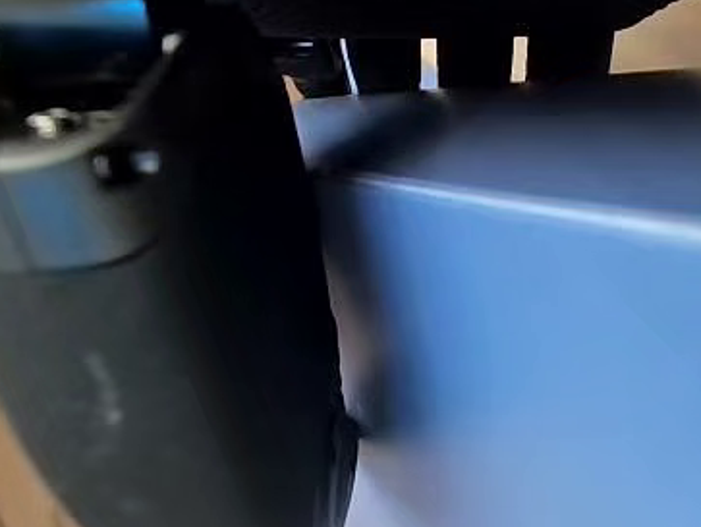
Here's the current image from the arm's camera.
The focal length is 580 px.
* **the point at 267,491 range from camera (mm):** 78
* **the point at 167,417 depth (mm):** 68
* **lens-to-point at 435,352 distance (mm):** 82
